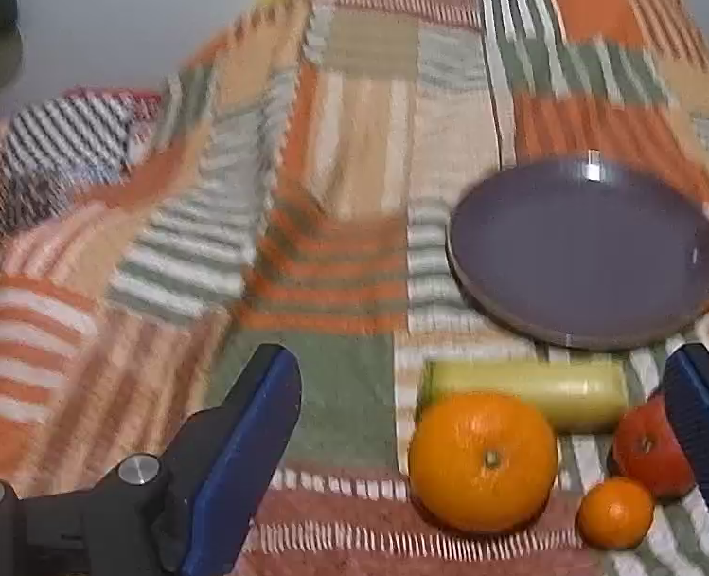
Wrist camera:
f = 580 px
<question>How far into the scene is the purple plate at [585, 252], counting from the camera in cm?</question>
<answer>38.0 cm, roughly.</answer>
<question>Pixel [127, 13] and the small mandarin at [616, 514]: which one is nearer to the camera?</question>
<answer>The small mandarin at [616, 514] is nearer.</answer>
<question>which one is more distant the tomato at [656, 446] or pixel [266, 441]</question>
<answer>The tomato at [656, 446] is further.</answer>
<question>What's the spatial distance between pixel [308, 357] and pixel [348, 376] in cm?</question>
<answer>Straight line: 2.7 cm.</answer>
<question>Report the point-to-point distance between the tomato at [656, 446] and the small mandarin at [616, 514]. In cm, please.</question>
<answer>I get 3.7 cm.</answer>
<question>What is the true 3D distance from the purple plate at [585, 252] to pixel [186, 252] in cm?</question>
<answer>Close to 27.8 cm.</answer>
